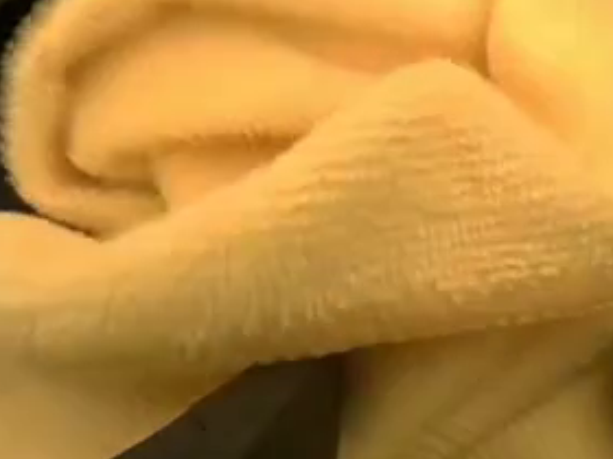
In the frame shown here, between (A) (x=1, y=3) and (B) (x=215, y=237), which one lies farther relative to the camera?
(A) (x=1, y=3)

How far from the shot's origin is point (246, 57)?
107 millimetres

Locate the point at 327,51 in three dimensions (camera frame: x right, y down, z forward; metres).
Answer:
(0.003, -0.026, 0.105)

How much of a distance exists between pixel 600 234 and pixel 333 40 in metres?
0.048

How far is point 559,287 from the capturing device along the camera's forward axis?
0.267ft

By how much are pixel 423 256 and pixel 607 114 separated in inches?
1.20

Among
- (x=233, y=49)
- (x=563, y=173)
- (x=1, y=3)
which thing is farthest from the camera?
(x=1, y=3)

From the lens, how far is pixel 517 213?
0.081 metres

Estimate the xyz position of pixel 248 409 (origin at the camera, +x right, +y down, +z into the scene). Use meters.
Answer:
(-0.006, 0.019, 0.077)

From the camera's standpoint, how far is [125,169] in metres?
0.114

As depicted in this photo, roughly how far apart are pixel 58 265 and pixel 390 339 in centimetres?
4.4

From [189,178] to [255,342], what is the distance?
30mm

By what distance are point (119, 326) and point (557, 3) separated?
2.86 inches

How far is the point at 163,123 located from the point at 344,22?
30mm

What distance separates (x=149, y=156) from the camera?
110 millimetres

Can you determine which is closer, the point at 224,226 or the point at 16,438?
the point at 224,226

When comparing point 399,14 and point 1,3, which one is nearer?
point 399,14

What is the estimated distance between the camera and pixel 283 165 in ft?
0.286

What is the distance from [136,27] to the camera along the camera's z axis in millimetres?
113

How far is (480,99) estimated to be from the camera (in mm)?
83

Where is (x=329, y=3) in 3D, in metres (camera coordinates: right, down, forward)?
(0.004, -0.033, 0.103)

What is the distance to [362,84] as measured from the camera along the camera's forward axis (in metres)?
0.101

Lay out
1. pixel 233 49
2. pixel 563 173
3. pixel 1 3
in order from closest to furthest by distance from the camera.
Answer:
pixel 563 173
pixel 233 49
pixel 1 3
